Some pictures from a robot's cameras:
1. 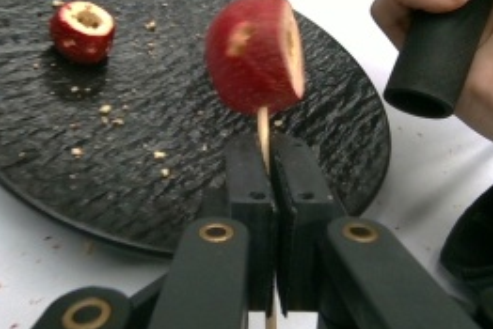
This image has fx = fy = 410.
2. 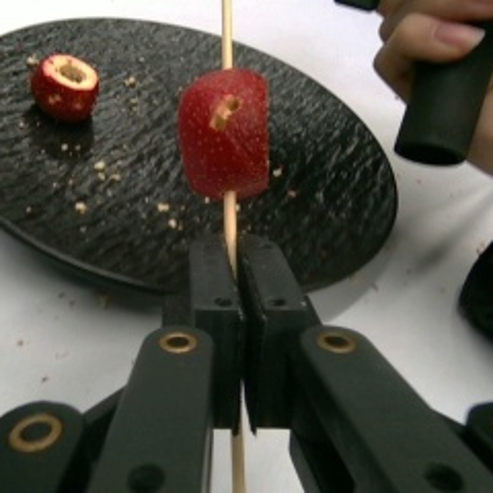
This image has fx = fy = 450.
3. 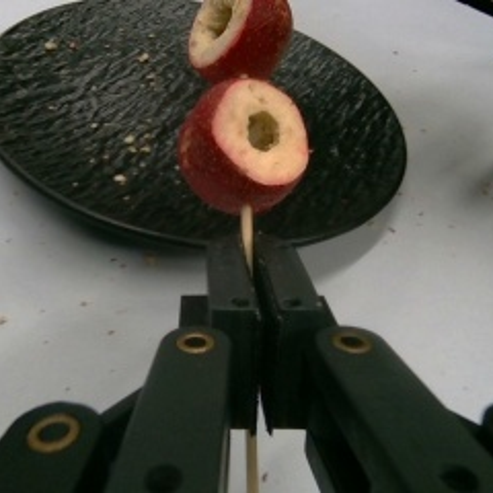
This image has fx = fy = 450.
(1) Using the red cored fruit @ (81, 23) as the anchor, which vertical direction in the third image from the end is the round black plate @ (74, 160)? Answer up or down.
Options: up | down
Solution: down
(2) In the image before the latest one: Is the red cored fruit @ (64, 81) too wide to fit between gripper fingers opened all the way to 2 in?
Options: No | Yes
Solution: No
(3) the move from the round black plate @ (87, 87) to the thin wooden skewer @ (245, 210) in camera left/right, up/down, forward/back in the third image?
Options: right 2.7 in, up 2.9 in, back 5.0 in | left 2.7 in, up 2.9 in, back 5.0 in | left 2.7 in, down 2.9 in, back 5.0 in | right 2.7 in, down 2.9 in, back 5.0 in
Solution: right 2.7 in, down 2.9 in, back 5.0 in
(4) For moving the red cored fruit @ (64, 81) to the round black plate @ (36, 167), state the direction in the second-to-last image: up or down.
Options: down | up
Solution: down
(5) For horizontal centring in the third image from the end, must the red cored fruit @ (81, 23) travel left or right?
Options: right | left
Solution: right
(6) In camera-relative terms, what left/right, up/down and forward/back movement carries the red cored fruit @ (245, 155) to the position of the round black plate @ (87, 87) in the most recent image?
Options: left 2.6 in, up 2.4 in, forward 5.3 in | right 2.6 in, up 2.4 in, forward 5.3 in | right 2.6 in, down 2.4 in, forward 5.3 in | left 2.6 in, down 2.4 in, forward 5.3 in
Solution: left 2.6 in, up 2.4 in, forward 5.3 in
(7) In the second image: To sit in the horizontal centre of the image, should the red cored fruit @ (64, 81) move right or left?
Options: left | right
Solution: right
